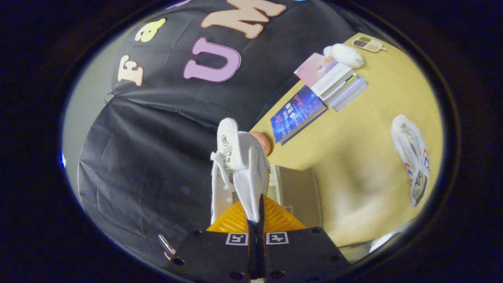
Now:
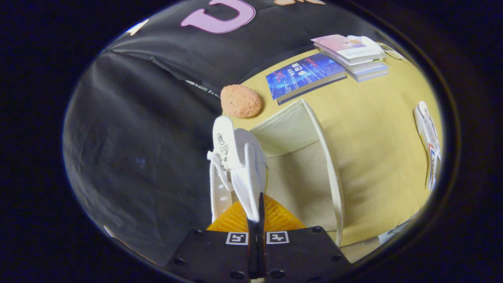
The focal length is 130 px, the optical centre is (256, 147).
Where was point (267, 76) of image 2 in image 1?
[271, 120]
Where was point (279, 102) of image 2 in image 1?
[282, 143]
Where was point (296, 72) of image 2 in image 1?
[289, 114]
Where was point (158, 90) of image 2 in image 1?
[192, 138]
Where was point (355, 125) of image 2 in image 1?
[332, 157]
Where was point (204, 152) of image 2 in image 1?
hidden
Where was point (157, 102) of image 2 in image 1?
[194, 149]
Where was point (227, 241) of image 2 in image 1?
on the gripper
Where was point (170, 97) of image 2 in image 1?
[203, 143]
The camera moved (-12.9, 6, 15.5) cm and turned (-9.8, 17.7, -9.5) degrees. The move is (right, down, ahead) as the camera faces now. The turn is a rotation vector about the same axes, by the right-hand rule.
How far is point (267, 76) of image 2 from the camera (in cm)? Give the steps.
Same point in image 1: (271, 120)
Lens distortion: too large to triangulate
Estimated depth: about 44.1 cm
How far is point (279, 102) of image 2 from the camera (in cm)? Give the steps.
Same point in image 1: (282, 143)
Lens distortion: too large to triangulate
Estimated depth: about 40.9 cm
